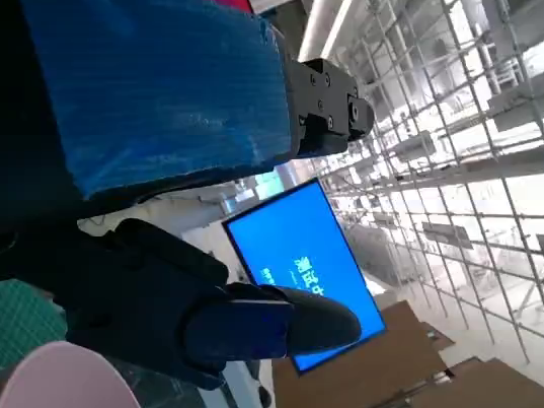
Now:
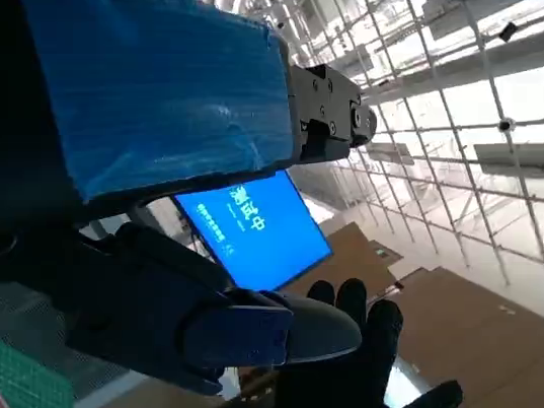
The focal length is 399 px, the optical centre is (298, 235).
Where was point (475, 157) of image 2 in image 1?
[538, 248]
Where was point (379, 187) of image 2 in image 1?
[434, 267]
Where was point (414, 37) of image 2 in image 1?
[479, 127]
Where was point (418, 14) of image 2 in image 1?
[484, 108]
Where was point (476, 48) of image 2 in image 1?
[542, 142]
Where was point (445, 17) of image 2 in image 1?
[510, 112]
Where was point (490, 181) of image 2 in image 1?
out of view
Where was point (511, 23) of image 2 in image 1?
out of view
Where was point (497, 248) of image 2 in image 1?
out of view
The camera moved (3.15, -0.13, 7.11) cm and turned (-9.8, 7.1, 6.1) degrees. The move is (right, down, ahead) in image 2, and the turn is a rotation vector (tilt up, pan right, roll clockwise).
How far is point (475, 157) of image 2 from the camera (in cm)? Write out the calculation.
In image 1: (538, 248)
Lens distortion: small
Without the rotation = (538, 248) rotated by (9.8, -7.1, -6.1) degrees = (474, 159)
Disparity in y = 159 - 157 = 2 px, too small to triangulate
Depth ≈ 346.9 cm
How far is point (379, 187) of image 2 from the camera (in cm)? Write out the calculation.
In image 1: (434, 267)
Lens distortion: small
Without the rotation = (434, 267) rotated by (9.8, -7.1, -6.1) degrees = (380, 187)
Disparity in x = 380 - 379 = 1 px, too small to triangulate
Depth ≈ 524.7 cm
